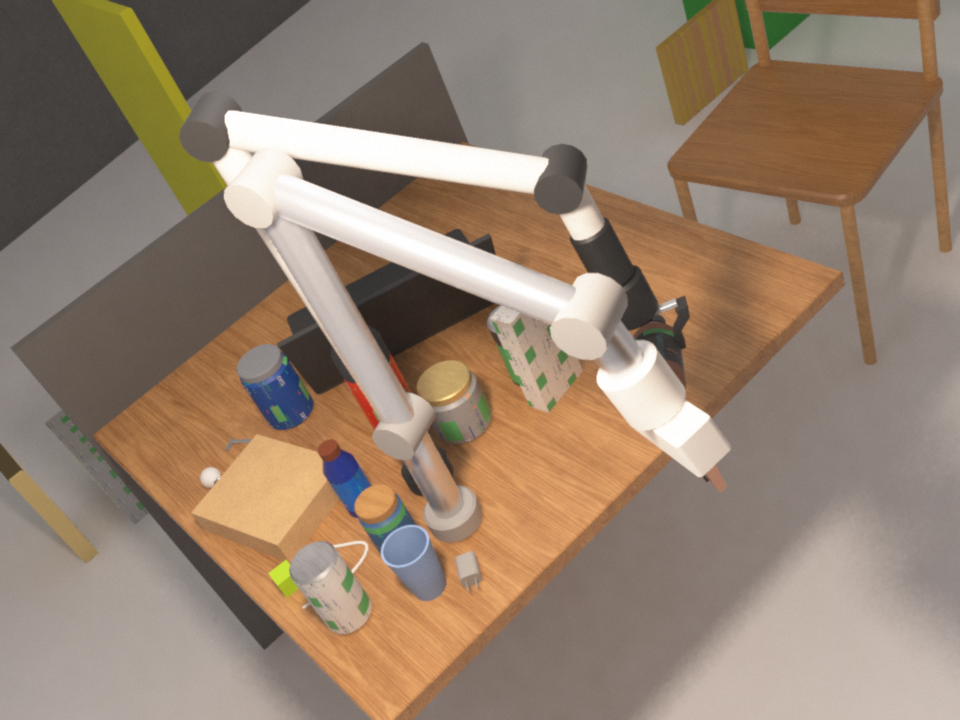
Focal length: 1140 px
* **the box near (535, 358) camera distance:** 1.6 metres
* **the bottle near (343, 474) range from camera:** 1.6 metres
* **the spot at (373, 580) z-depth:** 1.5 metres
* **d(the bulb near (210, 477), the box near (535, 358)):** 0.6 metres
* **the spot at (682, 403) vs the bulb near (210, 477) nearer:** the spot at (682, 403)
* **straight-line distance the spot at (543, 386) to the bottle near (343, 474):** 0.3 metres
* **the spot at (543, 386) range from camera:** 1.6 metres
